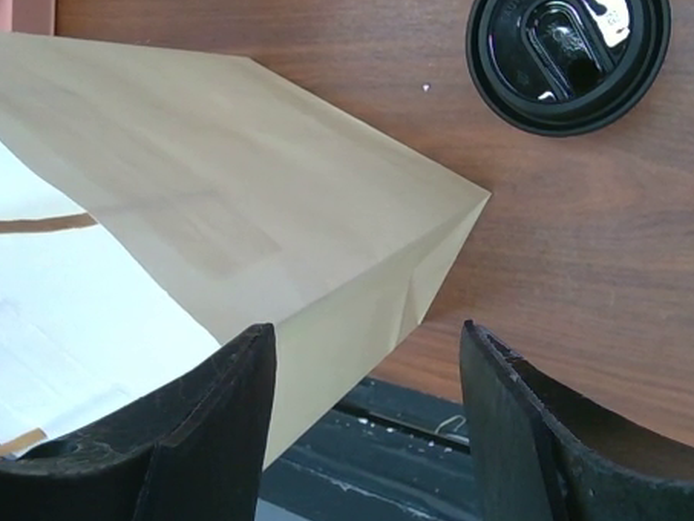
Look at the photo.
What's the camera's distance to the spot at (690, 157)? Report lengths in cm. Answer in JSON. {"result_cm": 33.4}
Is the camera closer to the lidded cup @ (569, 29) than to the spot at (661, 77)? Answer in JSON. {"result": true}
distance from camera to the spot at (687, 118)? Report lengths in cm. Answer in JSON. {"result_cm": 33.1}
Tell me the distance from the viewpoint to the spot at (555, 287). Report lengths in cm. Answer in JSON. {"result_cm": 38.7}
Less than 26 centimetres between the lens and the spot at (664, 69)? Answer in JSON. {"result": false}
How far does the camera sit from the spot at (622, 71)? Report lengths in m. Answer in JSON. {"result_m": 0.244}
